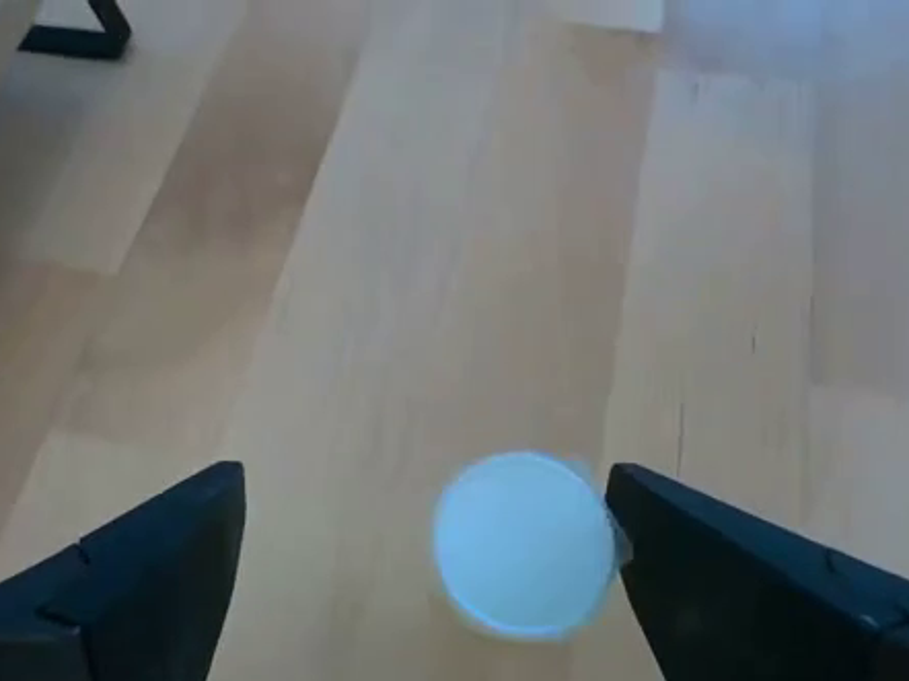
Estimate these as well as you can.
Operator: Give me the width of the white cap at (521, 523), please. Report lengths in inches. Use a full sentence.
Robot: The white cap at (521, 523) is approximately 1.0 in in width.
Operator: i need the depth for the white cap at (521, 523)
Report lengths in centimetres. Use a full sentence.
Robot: From where the picture was taken, the white cap at (521, 523) is about 9.6 cm away.
